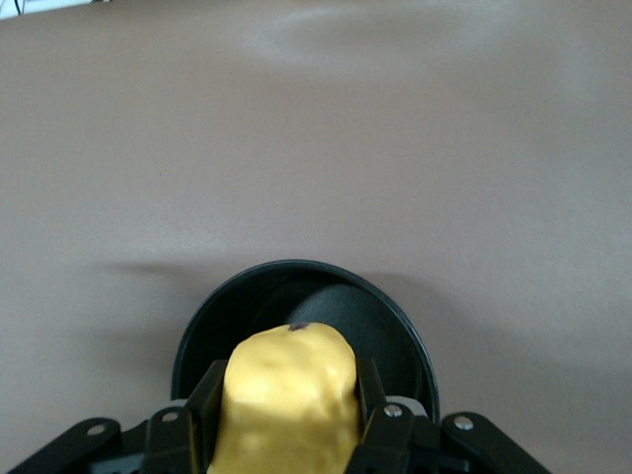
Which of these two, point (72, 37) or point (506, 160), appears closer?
point (506, 160)

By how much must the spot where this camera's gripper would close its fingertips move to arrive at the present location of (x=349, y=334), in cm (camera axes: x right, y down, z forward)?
(3.5, 1.7, 14.2)

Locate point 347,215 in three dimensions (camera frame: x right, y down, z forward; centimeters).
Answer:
(2.4, -1.9, 32.0)

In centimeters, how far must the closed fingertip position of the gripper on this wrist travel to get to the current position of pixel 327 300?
15.1

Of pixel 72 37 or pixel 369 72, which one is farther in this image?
pixel 72 37

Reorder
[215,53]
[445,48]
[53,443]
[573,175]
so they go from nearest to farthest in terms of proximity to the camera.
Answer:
[53,443] → [573,175] → [445,48] → [215,53]

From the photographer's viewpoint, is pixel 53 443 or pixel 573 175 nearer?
pixel 53 443

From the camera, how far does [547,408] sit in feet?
0.867

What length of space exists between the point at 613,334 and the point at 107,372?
0.424 metres

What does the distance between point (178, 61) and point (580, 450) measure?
18.51 inches

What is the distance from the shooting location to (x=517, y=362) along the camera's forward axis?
27.3 cm

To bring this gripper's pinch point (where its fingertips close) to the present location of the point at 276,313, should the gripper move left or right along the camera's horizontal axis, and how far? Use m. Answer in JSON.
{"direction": "left", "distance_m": 0.025}

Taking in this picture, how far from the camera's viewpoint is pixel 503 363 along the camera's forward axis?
27.5 centimetres

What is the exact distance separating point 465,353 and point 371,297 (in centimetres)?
8.0

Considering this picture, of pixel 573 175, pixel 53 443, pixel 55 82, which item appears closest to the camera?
pixel 53 443

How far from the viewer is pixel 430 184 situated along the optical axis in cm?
30.5

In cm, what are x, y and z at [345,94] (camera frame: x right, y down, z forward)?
(2.3, -12.6, 33.3)

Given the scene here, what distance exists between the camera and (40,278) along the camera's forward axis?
0.401 meters

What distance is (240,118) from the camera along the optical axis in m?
0.357

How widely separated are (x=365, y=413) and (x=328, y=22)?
33.7 centimetres

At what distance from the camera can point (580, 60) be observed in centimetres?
28.6

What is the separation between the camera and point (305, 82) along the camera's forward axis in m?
0.344

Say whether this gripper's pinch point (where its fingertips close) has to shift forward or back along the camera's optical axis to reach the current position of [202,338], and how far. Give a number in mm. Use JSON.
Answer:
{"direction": "forward", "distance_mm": 103}

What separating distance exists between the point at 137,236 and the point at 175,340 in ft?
0.356

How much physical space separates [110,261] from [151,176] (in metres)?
0.094

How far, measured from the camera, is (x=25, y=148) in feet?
1.398

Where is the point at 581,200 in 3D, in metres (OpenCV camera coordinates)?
(0.190, -0.027, 0.274)
